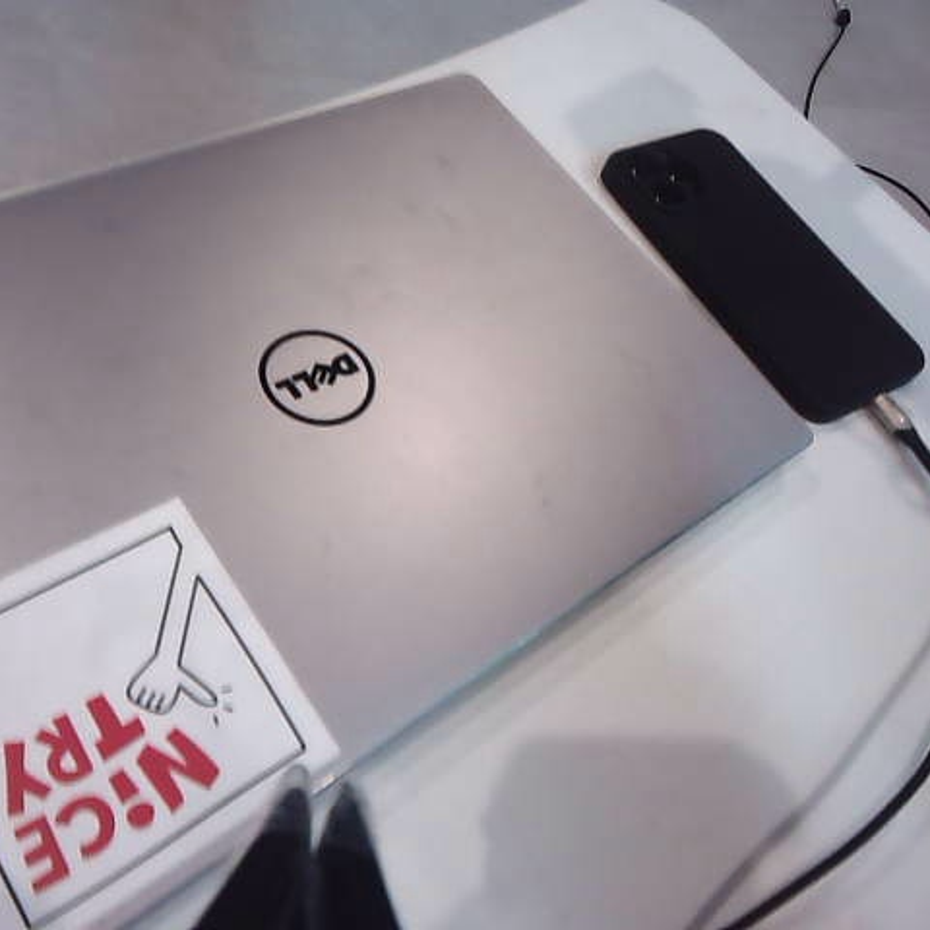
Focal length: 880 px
Input: Tell me the gap between the fingertips and the phone near (756,272). [centimetres] Just the number.
Output: 37.1
